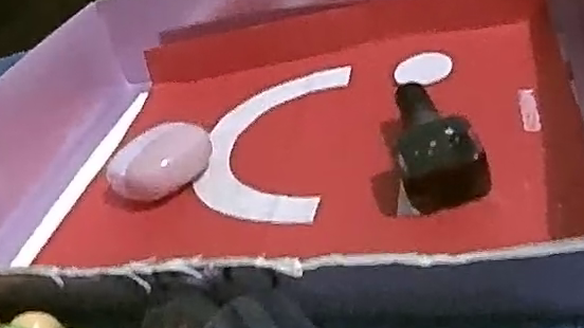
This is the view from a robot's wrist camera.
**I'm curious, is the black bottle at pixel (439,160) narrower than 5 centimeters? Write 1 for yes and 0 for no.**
1

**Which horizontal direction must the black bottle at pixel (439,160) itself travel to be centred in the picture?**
left

